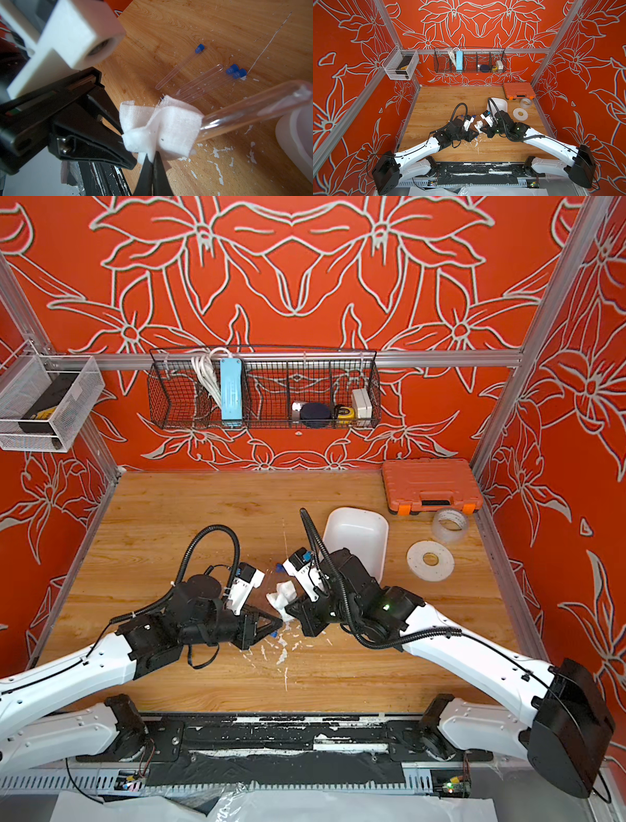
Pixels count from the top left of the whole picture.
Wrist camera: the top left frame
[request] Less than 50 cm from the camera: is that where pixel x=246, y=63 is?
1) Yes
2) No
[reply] 1
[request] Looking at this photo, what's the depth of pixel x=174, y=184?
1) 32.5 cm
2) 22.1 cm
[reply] 2
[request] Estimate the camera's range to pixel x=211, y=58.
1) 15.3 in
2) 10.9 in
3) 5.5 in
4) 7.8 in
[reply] 2
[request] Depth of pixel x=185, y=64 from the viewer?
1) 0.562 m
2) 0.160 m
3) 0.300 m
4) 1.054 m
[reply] 3
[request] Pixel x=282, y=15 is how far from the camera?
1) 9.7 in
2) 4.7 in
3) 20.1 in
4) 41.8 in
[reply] 1
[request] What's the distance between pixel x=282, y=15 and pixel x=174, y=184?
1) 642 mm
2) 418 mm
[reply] 2
